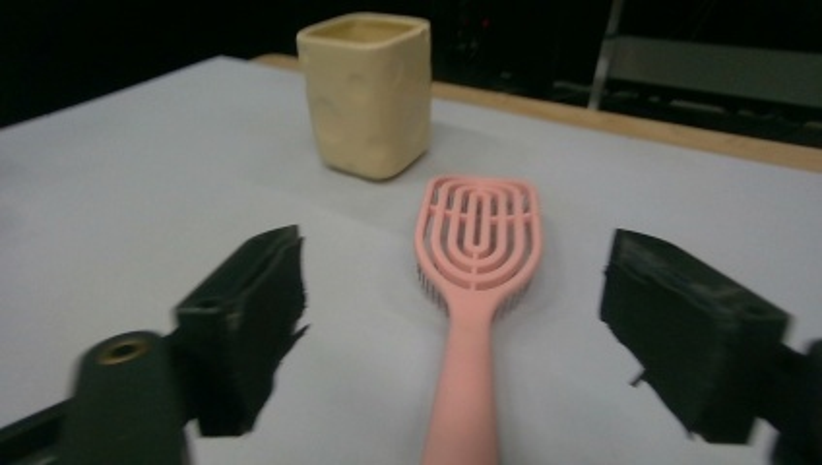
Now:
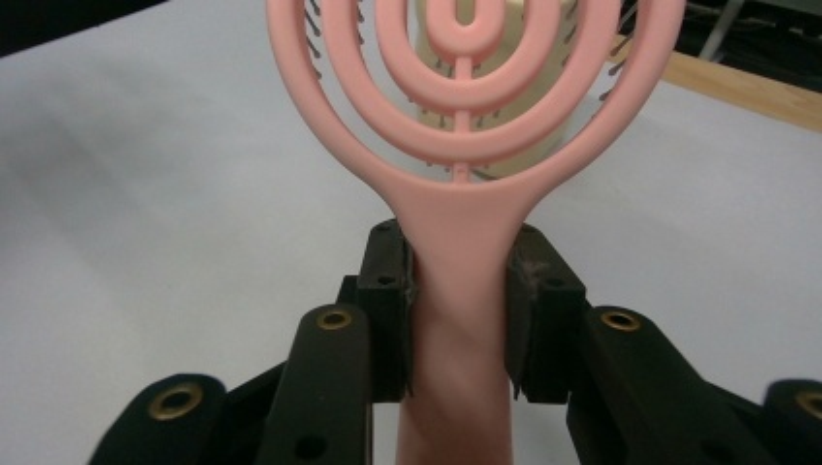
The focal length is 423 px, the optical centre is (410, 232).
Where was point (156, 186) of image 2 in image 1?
[104, 214]
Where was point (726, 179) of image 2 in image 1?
[544, 163]
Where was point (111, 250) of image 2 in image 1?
[65, 259]
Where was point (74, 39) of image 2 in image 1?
[26, 126]
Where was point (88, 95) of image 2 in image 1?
[40, 162]
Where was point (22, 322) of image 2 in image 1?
out of view
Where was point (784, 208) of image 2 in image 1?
[581, 175]
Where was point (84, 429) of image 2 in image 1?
[45, 372]
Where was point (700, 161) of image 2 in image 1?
[528, 155]
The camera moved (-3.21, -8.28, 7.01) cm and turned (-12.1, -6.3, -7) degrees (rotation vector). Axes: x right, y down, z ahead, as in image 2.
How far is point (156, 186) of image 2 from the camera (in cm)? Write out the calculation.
Match in image 1: (104, 214)
Lens distortion: small
With the camera's turn undone = (104, 214) rotated by (12.1, 6.3, 7) degrees = (169, 93)
Parallax in y = 93 - 186 = -93 px
Pixels from centre = 93 - 232 = -139 px
Depth = (focal length * move down - pixels from centre * move ahead) / parallax = (423 * (-8.28) - (-139) * 7.01) / (-93) = (-3502.44 - (-974.39)) / (-93) = -2528.05 / (-93) = 27.2 cm
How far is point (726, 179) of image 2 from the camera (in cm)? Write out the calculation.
Match in image 1: (544, 163)
Lens distortion: small
With the camera's turn undone = (544, 163) rotated by (12.1, 6.3, 7) degrees = (621, 83)
Parallax in x = 621 - 726 = -105 px
Pixels from centre = 621 - 410 = 211 px
Depth = (focal length * move right - pixels from centre * move ahead) / parallax = (423 * (-3.21) - 211 * 7.01) / (-105) = (-1357.83 - 1479.11) / (-105) = -2836.94 / (-105) = 27.0 cm
